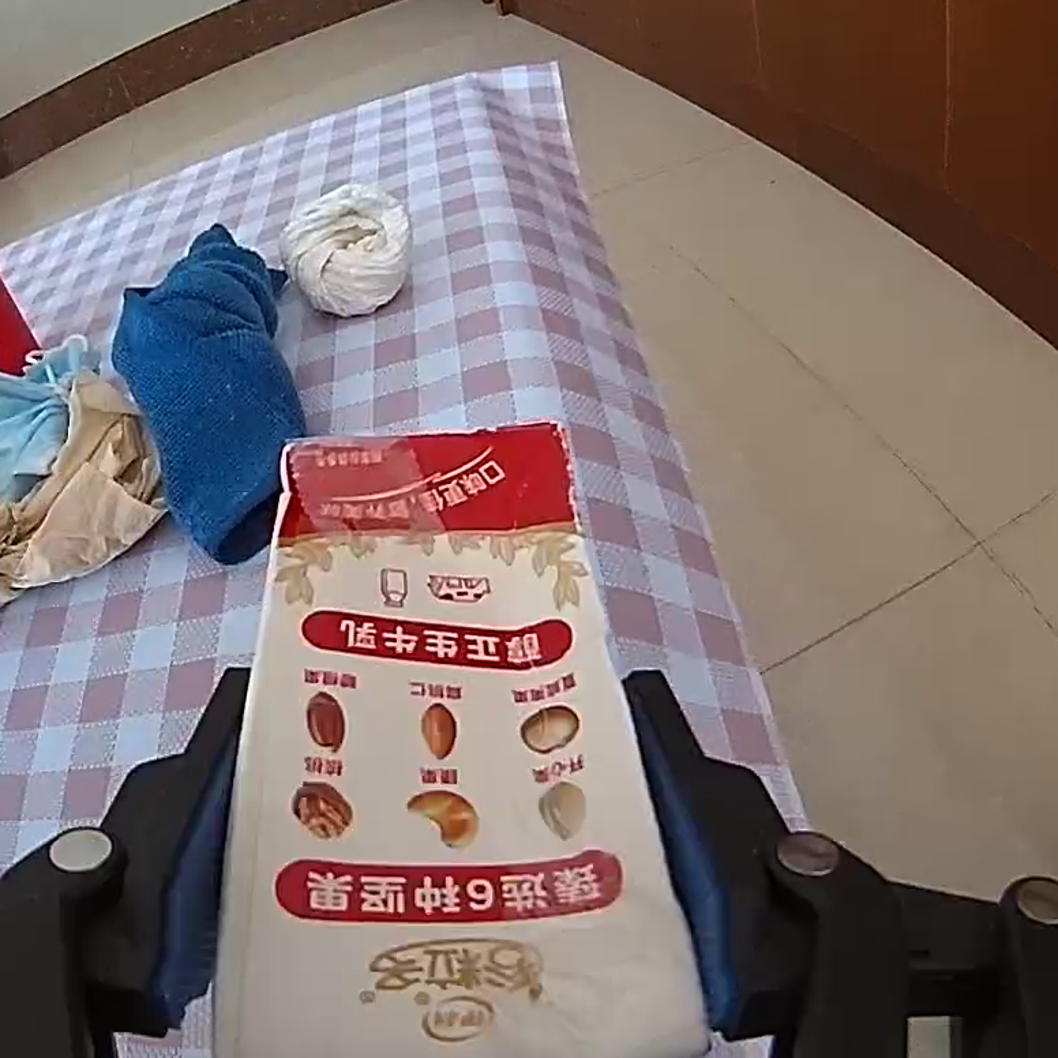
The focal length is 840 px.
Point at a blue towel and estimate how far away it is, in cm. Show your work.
Pixel: (198, 360)
Opposite edges: (139, 406), (294, 384)
Apparent size = sqrt((294 - 139)^2 + (406 - 384)^2) = 157 px
Physical size: about 4.7 cm
Depth = focal length * physical size / apparent size = 840 * 4.7 / 157 = 25.1 cm
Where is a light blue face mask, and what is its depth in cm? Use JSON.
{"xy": [2, 421], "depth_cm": 27.3}
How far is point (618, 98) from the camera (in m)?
1.420
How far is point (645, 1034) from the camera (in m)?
0.067
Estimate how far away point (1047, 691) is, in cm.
52.7
